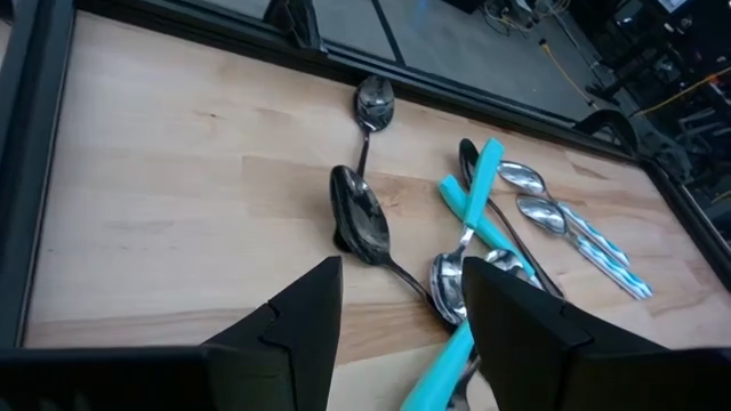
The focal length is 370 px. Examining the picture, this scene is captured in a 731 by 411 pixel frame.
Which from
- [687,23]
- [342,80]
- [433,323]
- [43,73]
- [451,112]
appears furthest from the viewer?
[687,23]

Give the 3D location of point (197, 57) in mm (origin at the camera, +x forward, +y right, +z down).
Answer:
(249, -117, -103)

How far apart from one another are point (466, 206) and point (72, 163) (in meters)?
0.257

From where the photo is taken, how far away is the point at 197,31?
251mm

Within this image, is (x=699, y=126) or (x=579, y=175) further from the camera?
(x=699, y=126)

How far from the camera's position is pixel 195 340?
164mm

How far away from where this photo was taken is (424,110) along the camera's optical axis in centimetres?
37.2

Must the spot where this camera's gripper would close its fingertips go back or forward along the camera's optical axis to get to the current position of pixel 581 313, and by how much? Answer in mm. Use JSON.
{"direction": "back", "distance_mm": 40}

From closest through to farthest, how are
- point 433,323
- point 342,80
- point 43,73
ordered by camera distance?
1. point 43,73
2. point 433,323
3. point 342,80

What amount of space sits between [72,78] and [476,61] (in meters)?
2.941

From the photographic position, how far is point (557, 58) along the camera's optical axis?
3978mm

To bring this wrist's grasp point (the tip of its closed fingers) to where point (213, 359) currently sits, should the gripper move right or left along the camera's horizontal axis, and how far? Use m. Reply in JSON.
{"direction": "left", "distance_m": 0.026}

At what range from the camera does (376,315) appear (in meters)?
0.220

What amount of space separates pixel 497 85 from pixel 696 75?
2249 millimetres

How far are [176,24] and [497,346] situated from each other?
0.895 feet

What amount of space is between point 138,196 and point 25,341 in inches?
2.90

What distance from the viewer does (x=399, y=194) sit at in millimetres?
288

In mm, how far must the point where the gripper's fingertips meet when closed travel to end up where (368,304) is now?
119

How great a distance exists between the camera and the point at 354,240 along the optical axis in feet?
0.731

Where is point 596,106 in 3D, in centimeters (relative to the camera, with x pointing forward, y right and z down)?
(378.6, 234.7, -105.8)

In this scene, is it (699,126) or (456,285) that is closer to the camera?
(456,285)

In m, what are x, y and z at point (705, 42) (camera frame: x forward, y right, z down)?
(3.333, 3.051, -1.512)

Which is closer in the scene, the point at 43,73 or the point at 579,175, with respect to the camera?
the point at 43,73

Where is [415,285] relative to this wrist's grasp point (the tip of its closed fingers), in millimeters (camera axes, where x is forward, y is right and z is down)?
(133, 20, 31)

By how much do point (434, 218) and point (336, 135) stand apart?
10.1 cm

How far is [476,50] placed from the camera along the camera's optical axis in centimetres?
286.6

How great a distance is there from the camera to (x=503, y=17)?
359.7 centimetres
